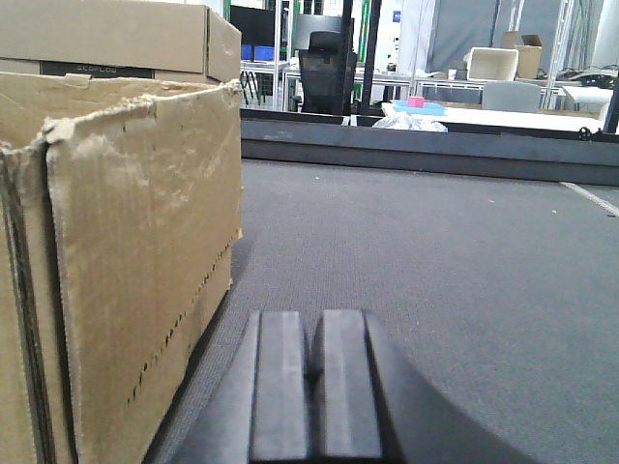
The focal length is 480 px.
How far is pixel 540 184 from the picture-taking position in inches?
37.05

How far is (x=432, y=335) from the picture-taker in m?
0.415

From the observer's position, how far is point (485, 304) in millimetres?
473

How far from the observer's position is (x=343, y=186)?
865 millimetres

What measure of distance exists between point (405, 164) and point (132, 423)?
0.937 m

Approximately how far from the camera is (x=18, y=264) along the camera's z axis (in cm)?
16.1

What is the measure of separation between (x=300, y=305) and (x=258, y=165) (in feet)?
1.940

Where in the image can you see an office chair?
(324, 68)

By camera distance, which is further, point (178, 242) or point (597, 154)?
point (597, 154)

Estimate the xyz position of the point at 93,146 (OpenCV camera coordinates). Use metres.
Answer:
(-0.079, -0.026, 0.178)

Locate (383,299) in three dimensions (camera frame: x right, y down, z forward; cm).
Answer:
(7.5, 8.2, 47.2)

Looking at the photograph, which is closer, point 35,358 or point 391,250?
point 35,358

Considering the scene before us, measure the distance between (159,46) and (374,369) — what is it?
3.547ft

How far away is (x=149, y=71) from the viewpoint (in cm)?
99.5

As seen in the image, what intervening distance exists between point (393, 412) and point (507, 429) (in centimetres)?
28.4

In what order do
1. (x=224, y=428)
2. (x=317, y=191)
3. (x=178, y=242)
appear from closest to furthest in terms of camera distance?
(x=224, y=428) < (x=178, y=242) < (x=317, y=191)

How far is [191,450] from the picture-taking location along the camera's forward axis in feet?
0.225

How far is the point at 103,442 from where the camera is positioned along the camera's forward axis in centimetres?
21.0
